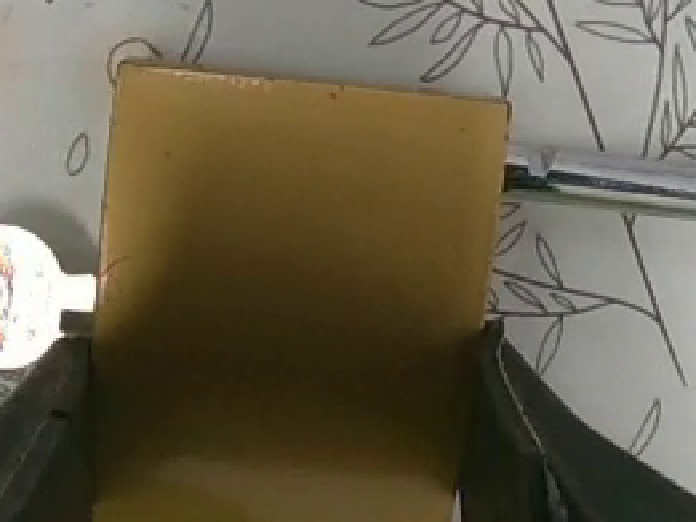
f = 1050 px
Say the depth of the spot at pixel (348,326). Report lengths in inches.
Approximately 5 inches.

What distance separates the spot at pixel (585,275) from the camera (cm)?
Approximately 15 centimetres.

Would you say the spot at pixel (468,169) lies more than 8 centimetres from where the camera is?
Yes.

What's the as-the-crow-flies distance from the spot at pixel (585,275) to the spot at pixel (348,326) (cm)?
Approximately 4 centimetres.

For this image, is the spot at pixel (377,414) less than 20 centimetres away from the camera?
Yes.

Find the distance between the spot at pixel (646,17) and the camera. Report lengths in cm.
Approximately 15 centimetres.

